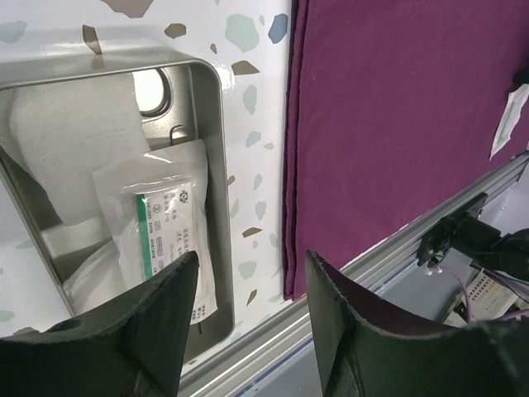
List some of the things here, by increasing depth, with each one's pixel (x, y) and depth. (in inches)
1. white gauze pad: [65, 131]; 5.0 in
2. metal tray: [178, 95]; 6.4 in
3. clear plastic packet: [152, 203]; 6.4 in
4. clear plastic packet: [99, 279]; 6.5 in
5. maroon cloth: [396, 108]; 11.1 in
6. white paper packet: [517, 99]; 18.0 in

